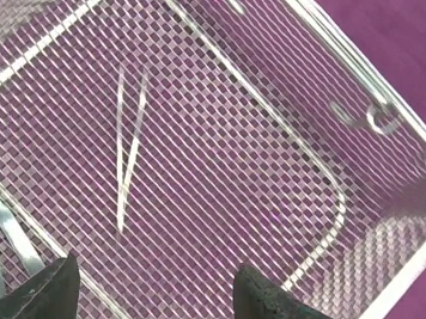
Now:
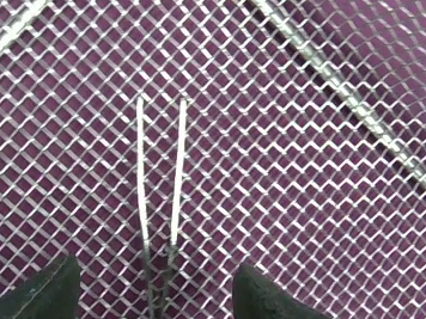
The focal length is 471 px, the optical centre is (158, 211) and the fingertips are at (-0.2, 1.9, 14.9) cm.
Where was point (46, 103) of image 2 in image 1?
[62, 79]
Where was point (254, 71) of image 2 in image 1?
[188, 62]
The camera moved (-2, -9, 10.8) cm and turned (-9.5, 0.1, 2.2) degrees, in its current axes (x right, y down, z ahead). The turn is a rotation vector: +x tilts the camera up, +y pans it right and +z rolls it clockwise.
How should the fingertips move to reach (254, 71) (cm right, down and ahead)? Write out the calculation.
In image 1: (188, 62)
Lens distortion: small
With the camera's turn undone = (188, 62) rotated by (9.5, -0.1, -2.2) degrees = (182, -31)
Disparity in y = -31 - 71 = -102 px
Pixels from centre = -31 - 211 = -242 px
Depth = (focal length * move down - pixels from centre * move ahead) / disparity = (471 * (-9) - (-242) * 10.8) / (-102) = (-4239 - (-2613.6)) / (-102) = -1625.4 / (-102) = 15.9 cm
Right of the camera = (x - centre x) * depth / focal length = (254 - 158) * 15.9 / 471 = 3.2 cm
Down from the camera = (y - centre y) * depth / focal length = (71 - 211) * 15.9 / 471 = -4.7 cm
Offset = (right, down, depth) - fingertips = (3.2, -4.7, 15.9) - (-0.2, 1.9, 14.9) = (3.4, -6.6, 1.0) cm
Is that point where the fingertips would close? no
